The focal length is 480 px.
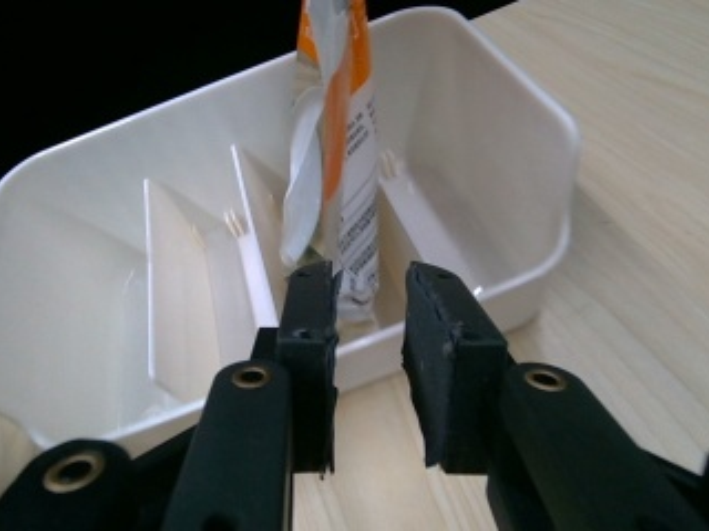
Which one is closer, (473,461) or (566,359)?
(473,461)

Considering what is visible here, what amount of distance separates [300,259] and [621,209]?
0.555 feet

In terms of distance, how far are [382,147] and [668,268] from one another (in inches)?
6.28

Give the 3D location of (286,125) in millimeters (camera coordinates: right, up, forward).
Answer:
(-36, 75, 255)

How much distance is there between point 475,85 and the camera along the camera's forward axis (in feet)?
0.740

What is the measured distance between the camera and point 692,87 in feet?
0.967

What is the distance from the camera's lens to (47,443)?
17.7 centimetres

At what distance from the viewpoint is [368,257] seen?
0.640 feet

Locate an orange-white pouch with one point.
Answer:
[335, 133]

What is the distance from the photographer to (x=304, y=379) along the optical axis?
0.248 ft

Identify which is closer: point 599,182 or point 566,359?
point 566,359

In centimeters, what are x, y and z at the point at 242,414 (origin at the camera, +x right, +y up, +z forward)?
(-1.4, -1.9, 6.1)

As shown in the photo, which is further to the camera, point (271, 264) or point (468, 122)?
point (468, 122)

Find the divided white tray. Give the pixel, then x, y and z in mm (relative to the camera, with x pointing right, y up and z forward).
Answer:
(521, 144), at (69, 50, 203)

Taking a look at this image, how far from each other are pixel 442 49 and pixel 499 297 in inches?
5.24

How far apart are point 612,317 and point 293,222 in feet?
0.475

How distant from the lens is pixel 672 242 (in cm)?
23.4

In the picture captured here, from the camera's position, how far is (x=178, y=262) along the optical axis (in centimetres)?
23.9

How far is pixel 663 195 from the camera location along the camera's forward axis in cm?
25.1
